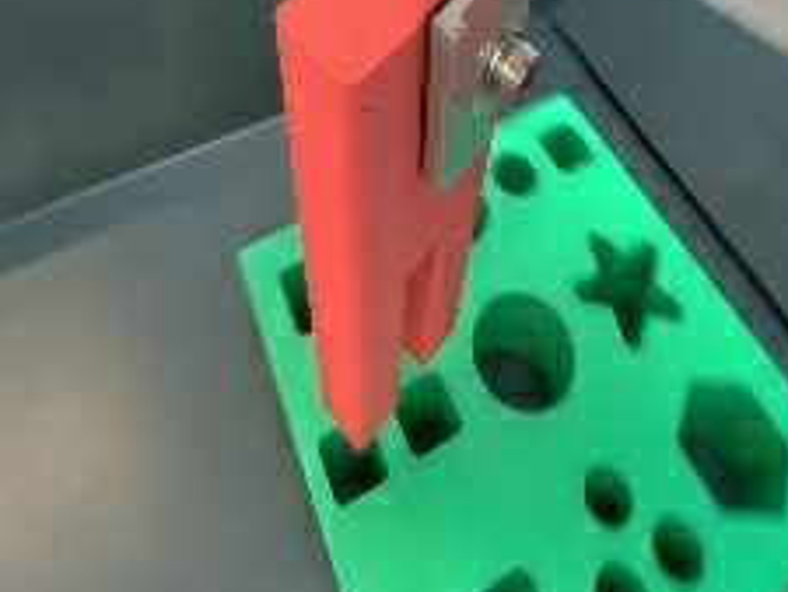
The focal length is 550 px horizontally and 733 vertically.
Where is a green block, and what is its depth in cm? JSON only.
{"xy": [600, 446], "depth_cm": 25.6}
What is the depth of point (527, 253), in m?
0.308
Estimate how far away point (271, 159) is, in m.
0.413
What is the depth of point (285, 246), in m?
0.311
